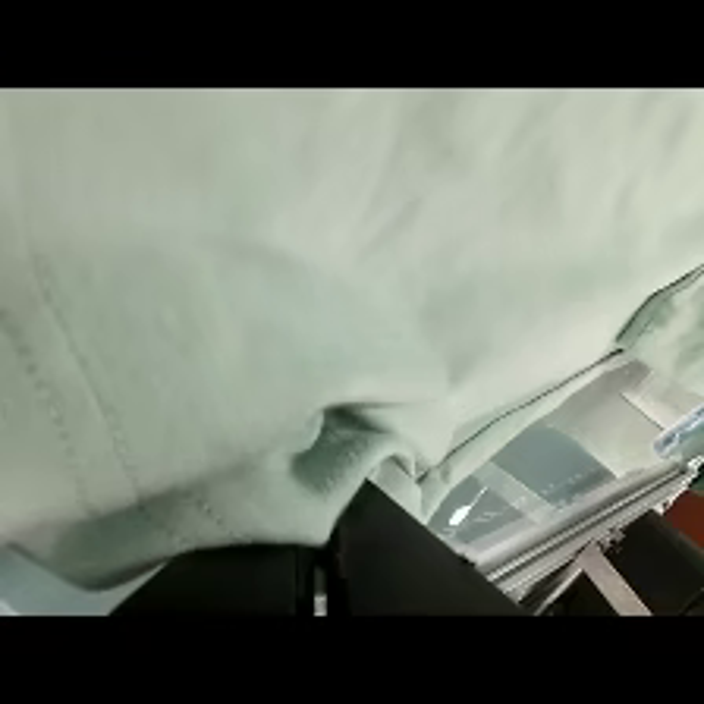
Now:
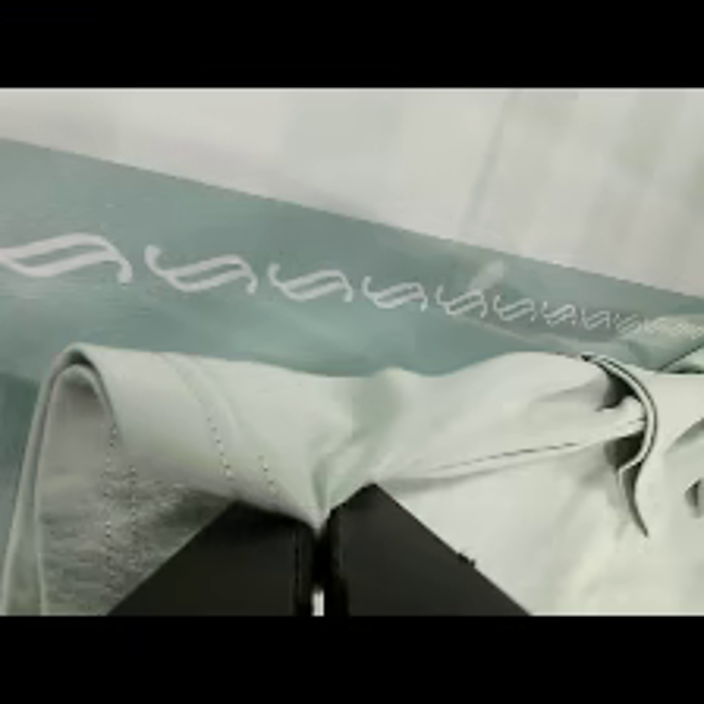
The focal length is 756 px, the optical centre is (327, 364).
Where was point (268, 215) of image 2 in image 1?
out of view
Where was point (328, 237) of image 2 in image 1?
out of view
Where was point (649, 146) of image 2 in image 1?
out of view
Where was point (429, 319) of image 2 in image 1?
out of view
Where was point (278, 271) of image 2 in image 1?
out of view
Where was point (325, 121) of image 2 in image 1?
out of view
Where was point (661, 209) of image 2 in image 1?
out of view
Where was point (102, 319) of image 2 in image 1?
out of view
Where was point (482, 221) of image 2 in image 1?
out of view
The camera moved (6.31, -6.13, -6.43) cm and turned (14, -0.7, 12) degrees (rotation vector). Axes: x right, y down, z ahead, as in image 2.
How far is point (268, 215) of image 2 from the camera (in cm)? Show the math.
Match in image 1: out of view, so can't triangulate
Estimated depth ≈ 17.5 cm
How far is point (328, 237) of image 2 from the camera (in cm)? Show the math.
Match in image 1: out of view, so can't triangulate
Estimated depth ≈ 19.1 cm
